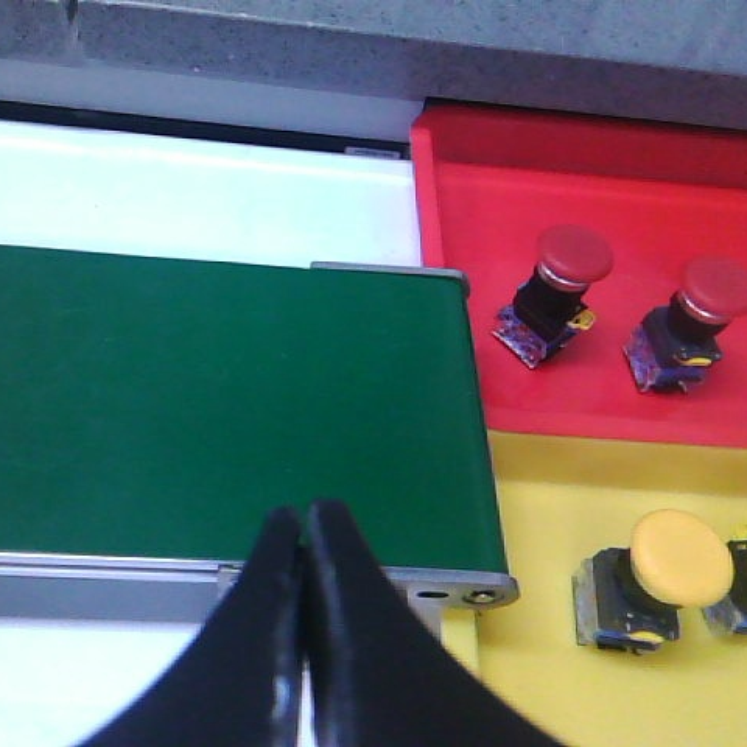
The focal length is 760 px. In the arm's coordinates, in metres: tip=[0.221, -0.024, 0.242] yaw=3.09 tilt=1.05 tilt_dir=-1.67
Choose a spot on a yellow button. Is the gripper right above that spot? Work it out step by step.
Yellow button: pixel (682, 561)
Going straight down, the gripper lands: below the picture
Offset right in the picture: about 0.146 m
Offset up in the picture: about 0.072 m
Picture right, in the arm's axes = (cos(yaw), sin(yaw)) = (cos(3.09), sin(3.09)) = (-0.999, 0.052)
Picture up, in the arm's axes = (-sin(yaw), cos(yaw)) = (-0.052, -0.999)
Move = offset right * picture right + offset up * picture up = 0.146 * (-0.999, 0.052) + 0.072 * (-0.052, -0.999) = (-0.150, -0.064) m
New position = tip + move = (0.221, -0.024) + (-0.150, -0.064) = (0.071, -0.088) m
Distance to move = sqrt((-0.150)^2 + (-0.064)^2) = 0.163 m
Lined up (within 0.02 m)? 0.163 >= 0.02, so no
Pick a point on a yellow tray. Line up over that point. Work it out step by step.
Yellow tray: pixel (575, 494)
Going straight down, the gripper lands: below the picture
Offset right in the picture: about 0.146 m
Offset up in the picture: about 0.140 m
Picture right, in the arm's axes = (cos(yaw), sin(yaw)) = (cos(3.09), sin(3.09)) = (-0.999, 0.052)
Picture up, in the arm's axes = (-sin(yaw), cos(yaw)) = (-0.052, -0.999)
Move = offset right * picture right + offset up * picture up = 0.146 * (-0.999, 0.052) + 0.140 * (-0.052, -0.999) = (-0.153, -0.132) m
New position = tip + move = (0.221, -0.024) + (-0.153, -0.132) = (0.068, -0.156) m
Distance to move = sqrt((-0.153)^2 + (-0.132)^2) = 0.202 m
Lined up already (within 0.02 m)? 0.202 >= 0.02, so no
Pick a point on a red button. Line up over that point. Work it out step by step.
Red button: pixel (575, 252)
Going straight down, the gripper lands: below the picture
Offset right in the picture: about 0.142 m
Offset up in the picture: about 0.231 m
Picture right, in the arm's axes = (cos(yaw), sin(yaw)) = (cos(3.09), sin(3.09)) = (-0.999, 0.052)
Picture up, in the arm's axes = (-sin(yaw), cos(yaw)) = (-0.052, -0.999)
Move = offset right * picture right + offset up * picture up = 0.142 * (-0.999, 0.052) + 0.231 * (-0.052, -0.999) = (-0.154, -0.223) m
New position = tip + move = (0.221, -0.024) + (-0.154, -0.223) = (0.067, -0.247) m
Distance to move = sqrt((-0.154)^2 + (-0.223)^2) = 0.271 m
Lined up already (within 0.02 m)? 0.271 >= 0.02, so no
